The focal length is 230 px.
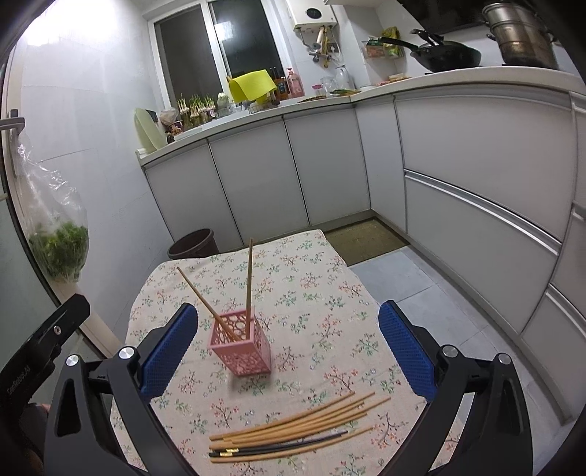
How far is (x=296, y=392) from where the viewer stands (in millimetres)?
295

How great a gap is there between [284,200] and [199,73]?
1.311 meters

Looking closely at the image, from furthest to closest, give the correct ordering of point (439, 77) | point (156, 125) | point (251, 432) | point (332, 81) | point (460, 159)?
point (332, 81), point (156, 125), point (460, 159), point (439, 77), point (251, 432)

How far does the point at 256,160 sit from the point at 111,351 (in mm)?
1031

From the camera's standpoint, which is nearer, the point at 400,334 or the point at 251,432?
the point at 400,334

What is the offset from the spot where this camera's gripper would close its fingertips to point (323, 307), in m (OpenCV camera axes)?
(0.070, 0.099, 0.321)

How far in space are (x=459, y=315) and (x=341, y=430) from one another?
663 mm

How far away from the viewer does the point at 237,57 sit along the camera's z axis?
1324 millimetres

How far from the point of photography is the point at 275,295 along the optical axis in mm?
518

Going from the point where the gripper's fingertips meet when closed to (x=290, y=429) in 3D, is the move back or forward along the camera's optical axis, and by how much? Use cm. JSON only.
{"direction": "forward", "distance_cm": 10.8}

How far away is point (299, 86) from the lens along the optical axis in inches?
55.33

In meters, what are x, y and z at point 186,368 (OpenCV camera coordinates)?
(-0.209, 0.259, 0.372)

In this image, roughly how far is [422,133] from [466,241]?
406 mm

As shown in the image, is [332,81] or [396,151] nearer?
[396,151]

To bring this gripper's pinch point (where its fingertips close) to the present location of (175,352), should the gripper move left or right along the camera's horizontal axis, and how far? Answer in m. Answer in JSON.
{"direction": "left", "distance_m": 0.053}

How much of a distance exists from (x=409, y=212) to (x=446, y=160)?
37.3 cm

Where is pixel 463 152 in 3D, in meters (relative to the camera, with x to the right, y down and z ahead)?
(0.514, -0.264, 0.479)

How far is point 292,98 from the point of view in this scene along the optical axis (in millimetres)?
1438

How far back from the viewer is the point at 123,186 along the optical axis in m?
0.799

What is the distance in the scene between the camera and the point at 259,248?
0.724m

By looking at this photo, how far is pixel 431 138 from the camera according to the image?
23.45 inches

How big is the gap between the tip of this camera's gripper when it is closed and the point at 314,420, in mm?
250

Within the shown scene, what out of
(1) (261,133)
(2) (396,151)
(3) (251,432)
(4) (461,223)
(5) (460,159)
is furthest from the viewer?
(1) (261,133)

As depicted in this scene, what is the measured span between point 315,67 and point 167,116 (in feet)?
3.811

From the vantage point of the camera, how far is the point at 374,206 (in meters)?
1.280

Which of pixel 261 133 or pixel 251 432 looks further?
pixel 261 133

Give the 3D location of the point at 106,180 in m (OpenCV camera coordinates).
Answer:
(-0.744, -0.249, 0.665)
